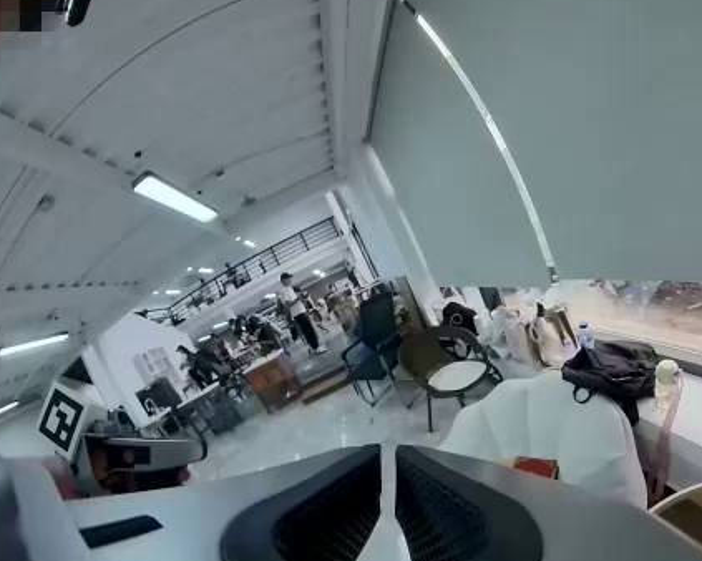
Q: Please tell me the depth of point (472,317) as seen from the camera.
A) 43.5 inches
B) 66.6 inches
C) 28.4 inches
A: B
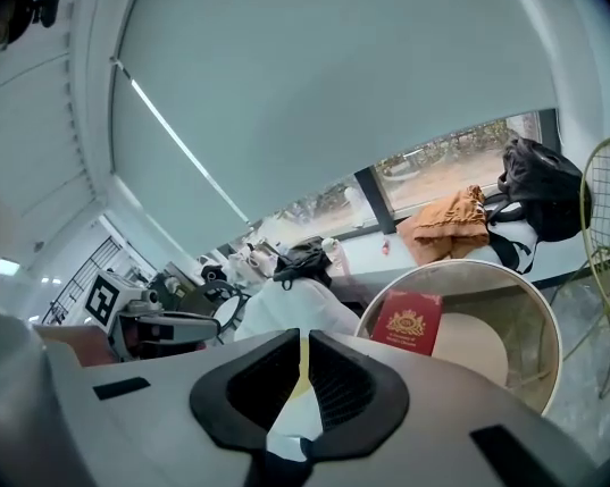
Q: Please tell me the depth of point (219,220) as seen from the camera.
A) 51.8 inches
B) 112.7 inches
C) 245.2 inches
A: A
